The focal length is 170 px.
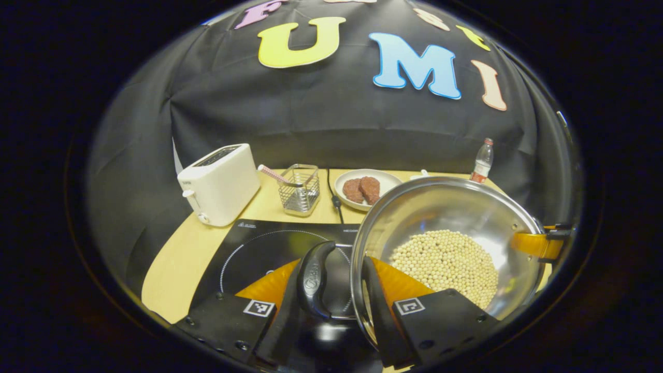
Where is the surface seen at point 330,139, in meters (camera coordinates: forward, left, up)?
(0.592, 0.004, 0.211)

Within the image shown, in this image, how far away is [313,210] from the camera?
17.86 inches

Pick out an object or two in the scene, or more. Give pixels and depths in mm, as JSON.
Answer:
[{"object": "induction cooktop", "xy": [270, 248], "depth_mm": 260}]

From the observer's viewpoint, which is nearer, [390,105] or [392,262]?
[392,262]

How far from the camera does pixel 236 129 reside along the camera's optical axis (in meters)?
0.566

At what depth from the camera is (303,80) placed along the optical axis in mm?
463

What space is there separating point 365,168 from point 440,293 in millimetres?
614

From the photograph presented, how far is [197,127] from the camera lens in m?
0.532

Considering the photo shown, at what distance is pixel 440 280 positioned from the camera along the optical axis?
151mm

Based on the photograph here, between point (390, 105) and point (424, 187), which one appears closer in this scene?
point (424, 187)

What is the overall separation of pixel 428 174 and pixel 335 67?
0.578 metres

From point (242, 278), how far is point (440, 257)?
0.300 m

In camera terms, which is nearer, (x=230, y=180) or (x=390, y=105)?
(x=230, y=180)

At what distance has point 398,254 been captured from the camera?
200 mm

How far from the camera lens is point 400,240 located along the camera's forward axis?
21.1 cm

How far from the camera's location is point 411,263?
18.4 centimetres

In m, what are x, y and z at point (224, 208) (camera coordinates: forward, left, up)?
(0.355, 0.274, -0.055)

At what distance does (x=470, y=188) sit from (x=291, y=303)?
0.287 metres
